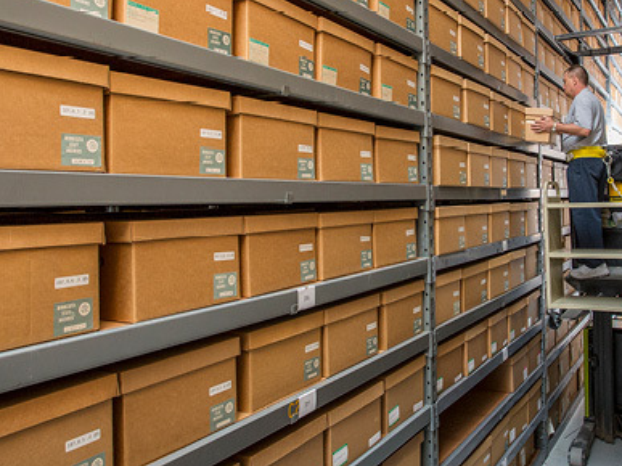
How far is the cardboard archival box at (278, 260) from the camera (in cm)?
184.5
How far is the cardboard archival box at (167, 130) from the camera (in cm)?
146.9
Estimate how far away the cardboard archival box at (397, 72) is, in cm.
256.9
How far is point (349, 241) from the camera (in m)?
2.184
